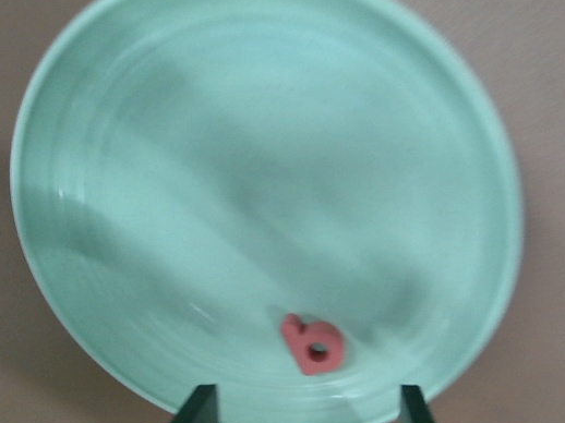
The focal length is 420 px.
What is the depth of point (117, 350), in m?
0.196
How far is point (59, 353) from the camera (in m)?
0.227
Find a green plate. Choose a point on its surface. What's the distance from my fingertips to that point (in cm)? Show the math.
Where the fingertips would meet: at (308, 402), depth: about 16.4 cm
Green plate: at (267, 139), depth: about 17.0 cm
Ahead = object depth - fingertip depth = 17.0 - 16.4 = 0.6 cm
Right of the fingertips: about -1.7 cm
Down from the fingertips: about -10.4 cm
Total distance = sqrt(ahead^2 + right^2 + down^2) = sqrt(0.6^2 + (-1.7)^2 + (-10.4)^2) = 10.6 cm
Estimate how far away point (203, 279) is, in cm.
19.7
